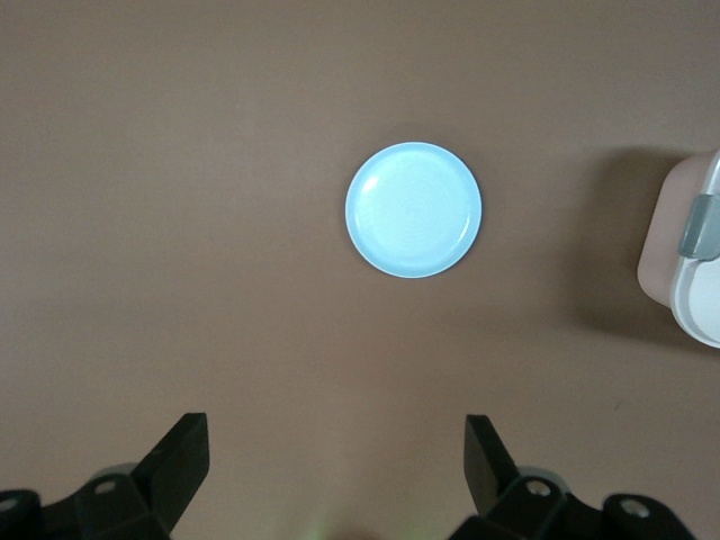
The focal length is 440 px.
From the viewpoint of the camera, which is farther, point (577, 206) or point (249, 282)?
point (249, 282)

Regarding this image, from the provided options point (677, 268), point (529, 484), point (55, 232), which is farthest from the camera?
point (55, 232)

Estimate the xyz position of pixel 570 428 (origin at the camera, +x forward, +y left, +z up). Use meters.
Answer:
(0.646, -0.309, -0.229)

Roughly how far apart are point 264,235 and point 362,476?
1.351 feet

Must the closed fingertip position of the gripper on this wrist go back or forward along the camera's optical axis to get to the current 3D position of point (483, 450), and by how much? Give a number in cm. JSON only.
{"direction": "back", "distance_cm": 3.8}

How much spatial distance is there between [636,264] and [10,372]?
100.5 cm

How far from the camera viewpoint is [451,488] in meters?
0.684

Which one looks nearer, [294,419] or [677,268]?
[677,268]

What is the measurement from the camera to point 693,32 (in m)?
0.543

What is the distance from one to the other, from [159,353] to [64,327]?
168mm

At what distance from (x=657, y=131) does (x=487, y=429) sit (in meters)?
0.599

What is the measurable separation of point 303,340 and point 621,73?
57.0cm

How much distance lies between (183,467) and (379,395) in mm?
560

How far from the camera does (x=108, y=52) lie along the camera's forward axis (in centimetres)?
62.9

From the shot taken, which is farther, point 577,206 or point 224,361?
point 224,361

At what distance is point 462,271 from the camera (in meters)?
0.625

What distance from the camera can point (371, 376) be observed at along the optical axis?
66.7 cm

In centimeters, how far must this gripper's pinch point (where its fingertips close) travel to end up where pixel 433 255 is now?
47.5

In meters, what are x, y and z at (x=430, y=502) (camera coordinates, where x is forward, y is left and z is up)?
(0.692, -0.107, -0.363)

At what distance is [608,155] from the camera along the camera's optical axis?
1.895ft

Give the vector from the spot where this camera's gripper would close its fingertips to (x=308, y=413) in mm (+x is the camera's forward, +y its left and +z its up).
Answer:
(525, 76, -157)

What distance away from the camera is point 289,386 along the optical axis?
685mm

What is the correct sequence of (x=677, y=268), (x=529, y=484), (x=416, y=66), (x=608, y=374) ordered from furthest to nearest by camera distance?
(x=608, y=374) → (x=416, y=66) → (x=677, y=268) → (x=529, y=484)

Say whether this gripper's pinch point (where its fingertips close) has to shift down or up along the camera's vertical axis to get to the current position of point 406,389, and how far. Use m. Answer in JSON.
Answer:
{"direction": "down", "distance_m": 0.113}

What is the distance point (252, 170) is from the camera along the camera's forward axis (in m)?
0.635

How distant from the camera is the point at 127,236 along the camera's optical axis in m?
0.674

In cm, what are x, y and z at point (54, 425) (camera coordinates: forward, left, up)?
(74.7, 53.4, -26.1)
